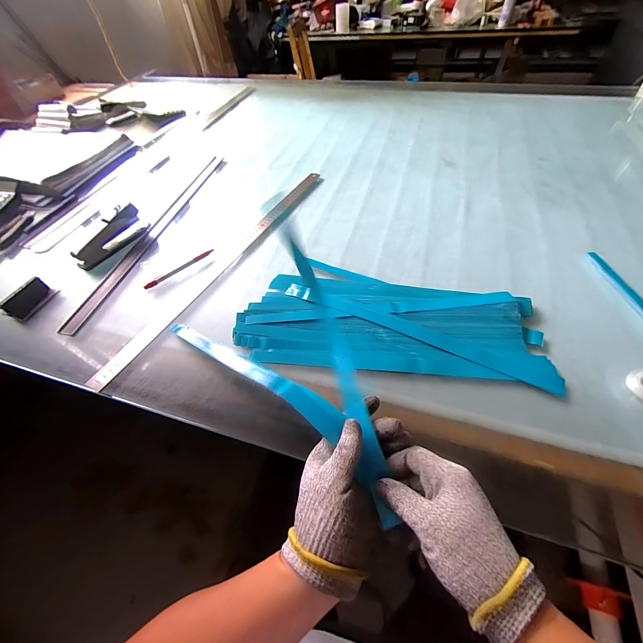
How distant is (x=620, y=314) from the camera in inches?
16.34

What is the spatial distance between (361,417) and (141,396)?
285 mm

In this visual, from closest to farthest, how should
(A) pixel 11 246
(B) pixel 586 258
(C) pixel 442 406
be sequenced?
1. (C) pixel 442 406
2. (B) pixel 586 258
3. (A) pixel 11 246

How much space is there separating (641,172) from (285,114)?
94.2cm

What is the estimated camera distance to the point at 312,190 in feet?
2.197

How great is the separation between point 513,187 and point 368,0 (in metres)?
2.202

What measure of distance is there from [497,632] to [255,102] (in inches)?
53.33

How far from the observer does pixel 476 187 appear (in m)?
0.644

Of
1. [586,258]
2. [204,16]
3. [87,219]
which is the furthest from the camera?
[204,16]

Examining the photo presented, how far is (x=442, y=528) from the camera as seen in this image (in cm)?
21.4

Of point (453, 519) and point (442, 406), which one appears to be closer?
point (453, 519)

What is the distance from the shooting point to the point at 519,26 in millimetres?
1610

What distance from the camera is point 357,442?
0.263 meters

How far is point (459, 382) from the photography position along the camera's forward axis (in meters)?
0.372

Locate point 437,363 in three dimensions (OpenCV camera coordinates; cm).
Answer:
(15.3, 5.6, 38.3)

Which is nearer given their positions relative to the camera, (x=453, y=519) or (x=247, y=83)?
(x=453, y=519)

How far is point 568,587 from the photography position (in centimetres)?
77.4

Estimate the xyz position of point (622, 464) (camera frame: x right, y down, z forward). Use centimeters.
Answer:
(31.9, 15.2, 30.7)

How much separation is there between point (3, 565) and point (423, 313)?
65.08 inches

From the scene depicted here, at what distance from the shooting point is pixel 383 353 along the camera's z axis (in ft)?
1.288

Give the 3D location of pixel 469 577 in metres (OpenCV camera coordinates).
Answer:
(0.099, 0.172, 0.195)

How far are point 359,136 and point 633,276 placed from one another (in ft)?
2.248
